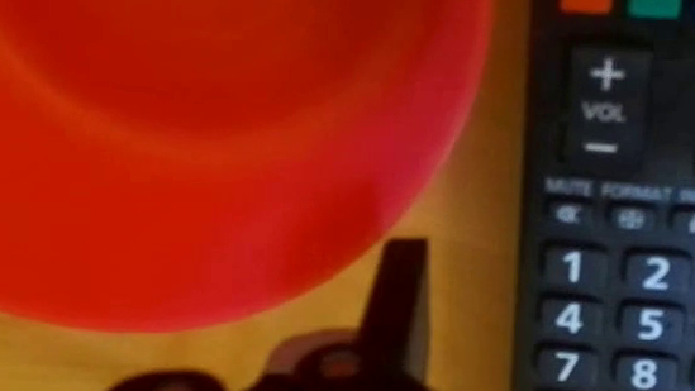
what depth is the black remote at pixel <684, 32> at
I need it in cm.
13.9

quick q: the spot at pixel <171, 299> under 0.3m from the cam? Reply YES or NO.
YES.

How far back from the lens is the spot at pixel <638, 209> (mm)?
152

